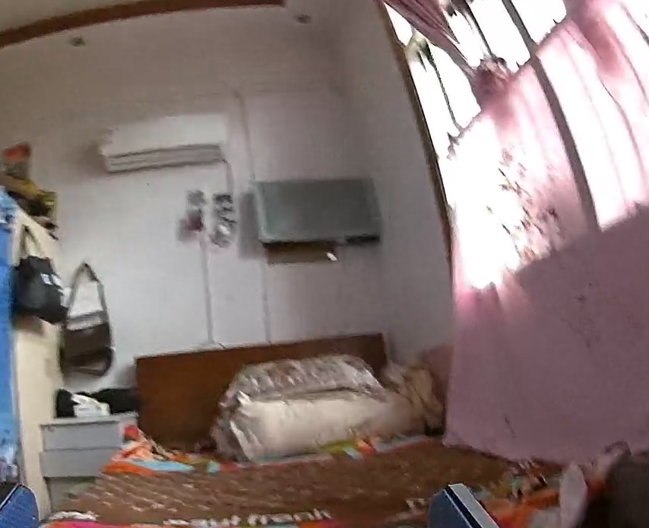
[INFO] lens-to-spot at (109, 52) distance (metres): 2.9
[INFO] the spot at (92, 81) depth from viewpoint (metres): 2.9
[INFO] range the spot at (49, 61) to the spot at (372, 168) (metres): 2.4
[INFO] direct distance the spot at (44, 235)–the spot at (92, 81) (metres): 1.4
[INFO] farther from camera (the spot at (44, 235) vs the spot at (49, 61)): spot at (49, 61)
[INFO] distance the spot at (66, 173) to the spot at (368, 217) (metres): 2.0
[INFO] estimated depth of the spot at (66, 173) (metres): 2.7
[INFO] the spot at (372, 168) z distance from camera (metres): 2.9
